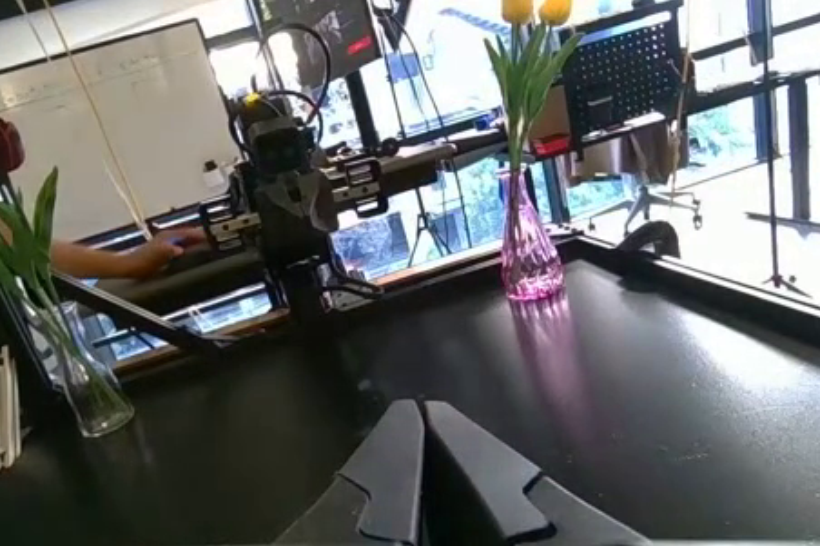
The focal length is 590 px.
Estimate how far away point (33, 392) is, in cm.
70.9
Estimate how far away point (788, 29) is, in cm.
346.8
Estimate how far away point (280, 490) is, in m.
0.45
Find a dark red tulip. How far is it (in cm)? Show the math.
Location: (2, 146)
Endpoints: (3, 120), (3, 180)
Apparent span = 180 - 120 = 60 px
True span ≈ 5.1 cm
Depth = focal length × true span / apparent span = 590 × 5.1 / 60 = 50.1 cm
